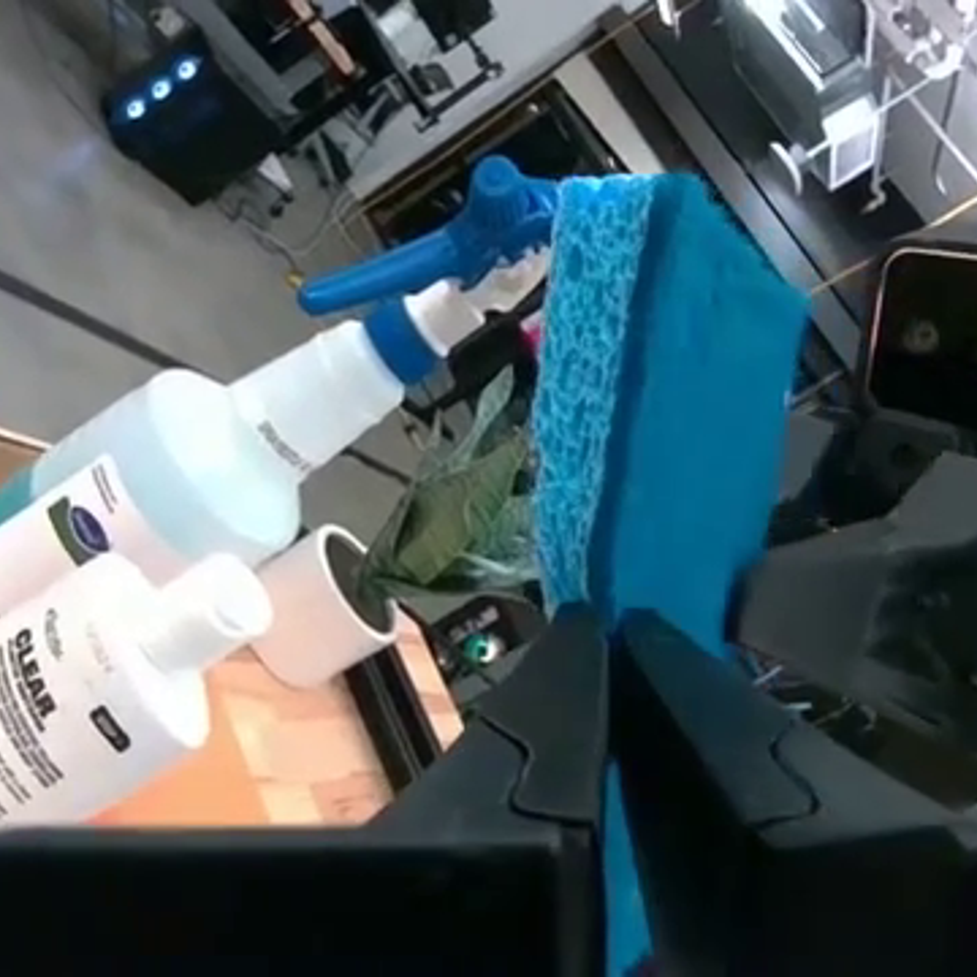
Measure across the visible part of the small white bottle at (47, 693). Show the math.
Actual size ≈ 6.6 cm
Edges: (0, 618), (116, 801)
Apparent size = sqrt((116 - 0)^2 + (801 - 618)^2) = 217 px
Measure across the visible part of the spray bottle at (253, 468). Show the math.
Actual size ≈ 7.8 cm
Edges: (189, 369), (294, 531)
Apparent size = sqrt((294 - 189)^2 + (531 - 369)^2) = 193 px
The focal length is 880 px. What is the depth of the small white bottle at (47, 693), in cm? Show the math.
Depth = focal length * actual size / apparent size = 880 * 6.6 / 217 = 26.8 cm
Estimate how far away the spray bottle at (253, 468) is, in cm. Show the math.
Depth = focal length * actual size / apparent size = 880 * 7.8 / 193 = 35.6 cm
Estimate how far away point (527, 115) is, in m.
5.172
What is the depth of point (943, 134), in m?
3.983
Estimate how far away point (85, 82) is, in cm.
329.9
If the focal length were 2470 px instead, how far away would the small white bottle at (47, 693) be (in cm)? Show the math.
Depth = focal length * actual size / apparent size = 2470 * 6.6 / 217 = 75.1 cm
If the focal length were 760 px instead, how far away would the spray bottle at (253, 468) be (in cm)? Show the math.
Depth = focal length * actual size / apparent size = 760 * 7.8 / 193 = 30.7 cm
